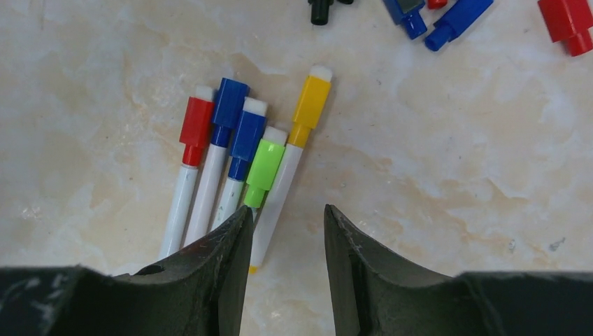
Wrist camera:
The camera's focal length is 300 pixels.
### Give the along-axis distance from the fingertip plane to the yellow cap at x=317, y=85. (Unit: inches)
1.8 inches.

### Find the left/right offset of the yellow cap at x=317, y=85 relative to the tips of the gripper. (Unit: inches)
0.6 inches to the right.

